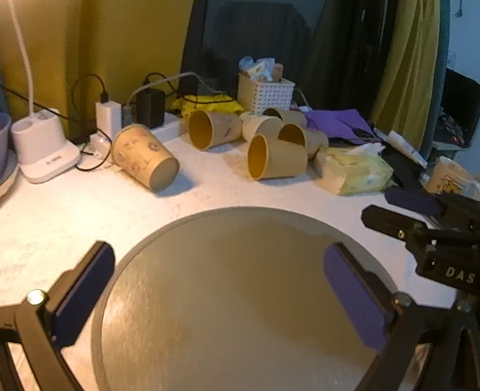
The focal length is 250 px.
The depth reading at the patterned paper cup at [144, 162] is 0.301 m.
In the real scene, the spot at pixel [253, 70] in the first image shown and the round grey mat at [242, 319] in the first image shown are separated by 0.460 m, point to point.
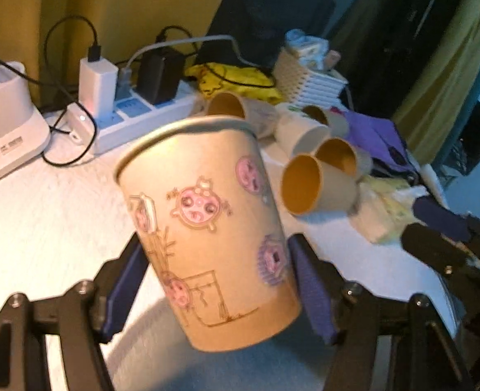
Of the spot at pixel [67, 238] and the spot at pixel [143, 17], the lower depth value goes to the spot at pixel [67, 238].
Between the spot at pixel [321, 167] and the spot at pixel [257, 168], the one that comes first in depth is the spot at pixel [257, 168].
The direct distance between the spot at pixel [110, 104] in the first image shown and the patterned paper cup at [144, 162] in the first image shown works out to 0.144 m.
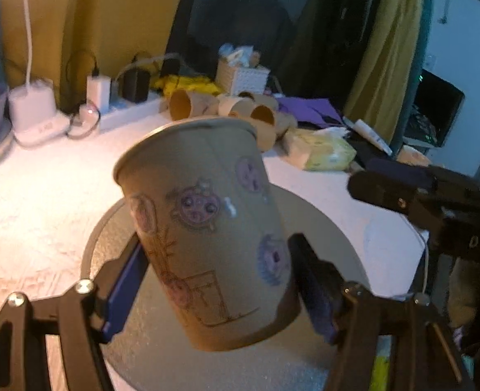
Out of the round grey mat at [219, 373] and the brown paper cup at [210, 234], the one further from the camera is the round grey mat.
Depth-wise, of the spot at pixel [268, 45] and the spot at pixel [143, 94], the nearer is the spot at pixel [143, 94].
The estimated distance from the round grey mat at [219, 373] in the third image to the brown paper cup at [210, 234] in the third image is 0.148 m.
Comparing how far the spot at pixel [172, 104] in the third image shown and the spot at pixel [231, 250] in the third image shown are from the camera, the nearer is the spot at pixel [231, 250] in the third image shown.
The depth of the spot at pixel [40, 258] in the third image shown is 0.180 m.
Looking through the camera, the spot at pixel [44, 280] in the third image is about 0.166 m away.
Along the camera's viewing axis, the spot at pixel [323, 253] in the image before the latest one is 0.275 m out.
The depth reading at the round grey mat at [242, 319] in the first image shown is 0.205 m.
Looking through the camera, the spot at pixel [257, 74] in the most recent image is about 0.539 m away.
